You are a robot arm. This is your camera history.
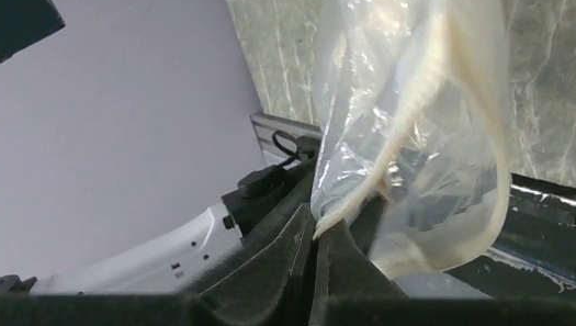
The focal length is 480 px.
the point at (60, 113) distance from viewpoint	71 cm
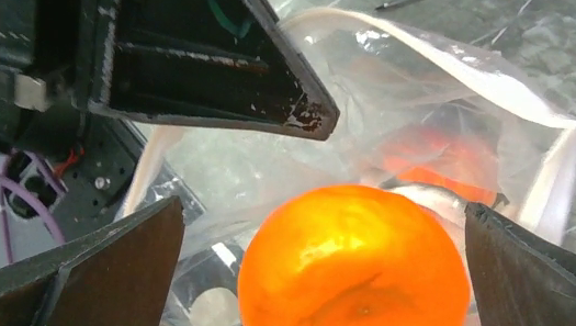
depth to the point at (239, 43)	16 cm
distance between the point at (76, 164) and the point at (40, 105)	38 cm
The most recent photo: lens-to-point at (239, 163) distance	43 cm
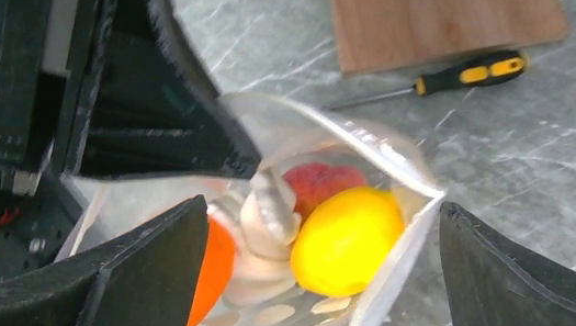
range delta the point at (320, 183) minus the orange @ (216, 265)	5 cm
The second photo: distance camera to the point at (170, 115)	16 cm
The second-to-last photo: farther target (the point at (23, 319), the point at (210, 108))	the point at (210, 108)
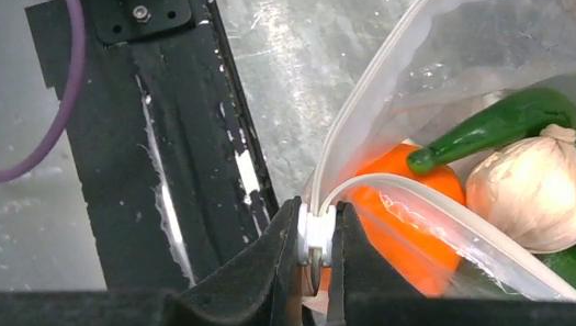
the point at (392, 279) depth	8 cm
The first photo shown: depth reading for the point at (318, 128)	59 cm
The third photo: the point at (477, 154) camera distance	42 cm
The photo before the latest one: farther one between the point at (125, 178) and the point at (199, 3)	the point at (199, 3)
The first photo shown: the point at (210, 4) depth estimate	76 cm
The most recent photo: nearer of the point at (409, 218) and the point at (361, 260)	the point at (361, 260)
